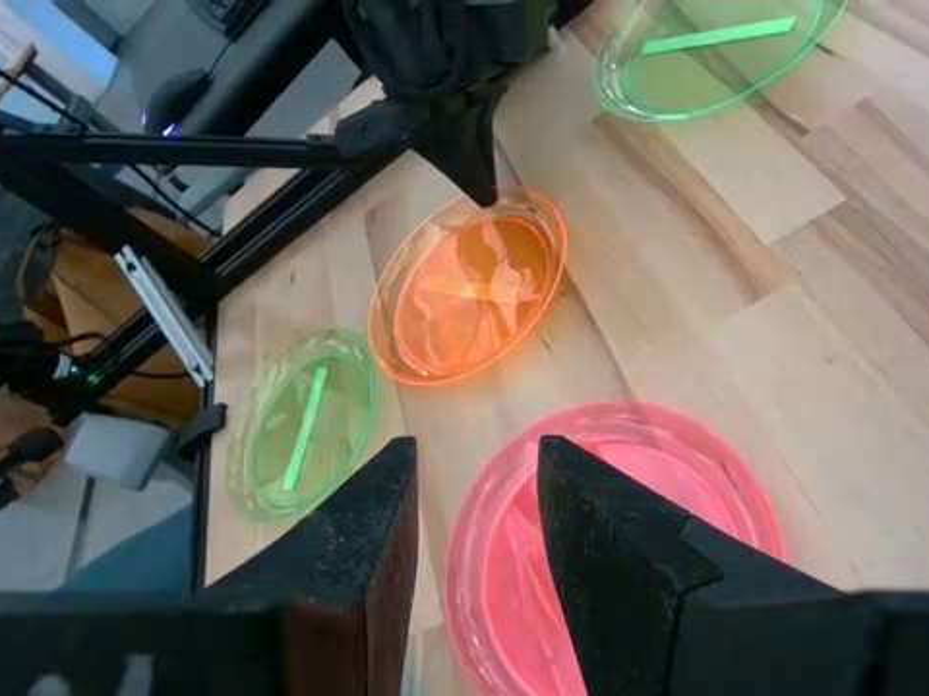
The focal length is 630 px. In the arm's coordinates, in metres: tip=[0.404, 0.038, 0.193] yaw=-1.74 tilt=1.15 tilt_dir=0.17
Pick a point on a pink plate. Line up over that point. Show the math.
Pink plate: pixel (504, 615)
Spot straight below the gripper: (769, 670)
Error right in the picture ~ -0.108 m
Error up in the picture ~ 0.037 m
Picture right, in the arm's axes = (cos(yaw), sin(yaw)) = (cos(-1.74), sin(-1.74)) = (-0.168, -0.986)
Picture up, in the arm's axes = (-sin(yaw), cos(yaw)) = (0.986, -0.168)
Move = error right * picture right + error up * picture up = -0.108 * (-0.168, -0.986) + 0.037 * (0.986, -0.168) = (0.055, 0.100) m
Goal = tip + move = (0.404, 0.038) + (0.055, 0.100) = (0.459, 0.138) m
Distance to move = sqrt(0.055**2 + 0.100**2) = 0.114 m
Lined up to begin with (within 0.02 m)? 0.114 >= 0.02, so no
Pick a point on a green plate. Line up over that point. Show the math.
Green plate: pixel (310, 405)
Spot straight below the gripper: (769, 670)
Error right in the picture ~ -0.259 m
Error up in the picture ~ 0.217 m
Picture right, in the arm's axes = (cos(yaw), sin(yaw)) = (cos(-1.74), sin(-1.74)) = (-0.168, -0.986)
Picture up, in the arm's axes = (-sin(yaw), cos(yaw)) = (0.986, -0.168)
Move = error right * picture right + error up * picture up = -0.259 * (-0.168, -0.986) + 0.217 * (0.986, -0.168) = (0.257, 0.219) m
Goal = tip + move = (0.404, 0.038) + (0.257, 0.219) = (0.661, 0.257) m
Distance to move = sqrt(0.257**2 + 0.219**2) = 0.338 m
Lined up to begin with (within 0.02 m)? 0.338 >= 0.02, so no
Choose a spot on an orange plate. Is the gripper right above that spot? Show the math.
Orange plate: pixel (475, 269)
Spot straight below the gripper: (769, 670)
Error right in the picture ~ -0.105 m
Error up in the picture ~ 0.268 m
Picture right, in the arm's axes = (cos(yaw), sin(yaw)) = (cos(-1.74), sin(-1.74)) = (-0.168, -0.986)
Picture up, in the arm's axes = (-sin(yaw), cos(yaw)) = (0.986, -0.168)
Move = error right * picture right + error up * picture up = -0.105 * (-0.168, -0.986) + 0.268 * (0.986, -0.168) = (0.282, 0.059) m
Goal = tip + move = (0.404, 0.038) + (0.282, 0.059) = (0.686, 0.097) m
Distance to move = sqrt(0.282**2 + 0.059**2) = 0.288 m
Lined up (within 0.02 m)? 0.288 >= 0.02, so no
